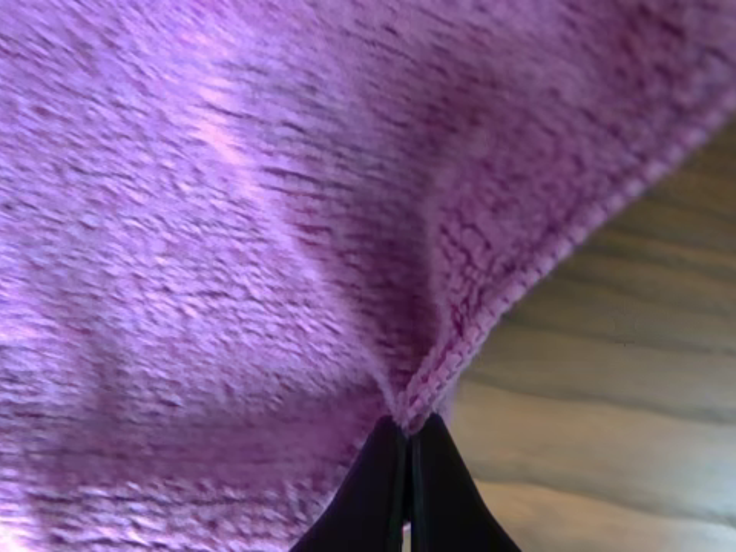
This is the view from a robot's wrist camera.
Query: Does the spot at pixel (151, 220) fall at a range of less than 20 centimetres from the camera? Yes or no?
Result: yes
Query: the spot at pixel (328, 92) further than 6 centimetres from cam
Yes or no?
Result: yes
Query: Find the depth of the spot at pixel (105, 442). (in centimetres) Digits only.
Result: 11.4
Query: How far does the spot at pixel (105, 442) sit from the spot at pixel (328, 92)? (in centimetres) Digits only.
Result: 9.0
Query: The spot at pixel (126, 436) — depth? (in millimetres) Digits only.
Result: 114
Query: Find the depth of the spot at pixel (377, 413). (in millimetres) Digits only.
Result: 109
